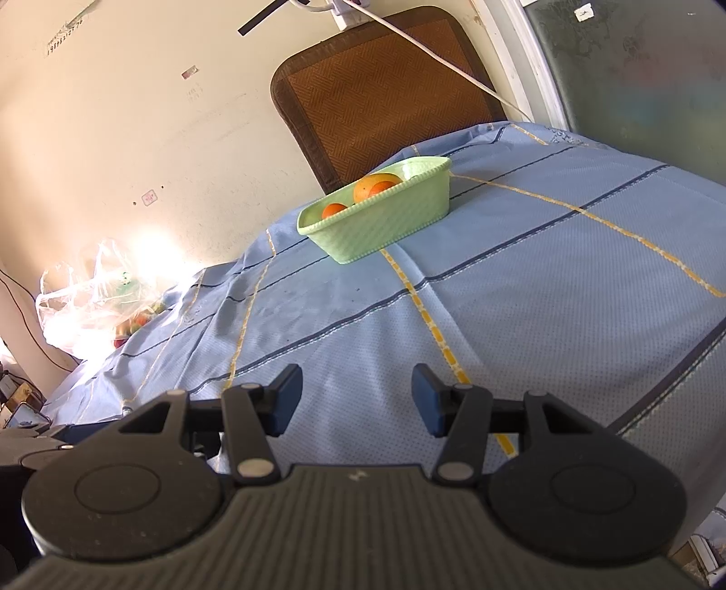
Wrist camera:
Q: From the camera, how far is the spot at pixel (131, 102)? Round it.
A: 48 cm.
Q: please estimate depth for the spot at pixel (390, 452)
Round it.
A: 14 cm.
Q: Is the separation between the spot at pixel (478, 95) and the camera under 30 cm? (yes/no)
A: No.
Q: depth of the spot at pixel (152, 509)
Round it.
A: 4 cm.
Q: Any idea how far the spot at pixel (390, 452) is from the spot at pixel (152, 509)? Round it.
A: 12 cm.
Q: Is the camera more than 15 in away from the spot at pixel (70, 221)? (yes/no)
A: Yes.
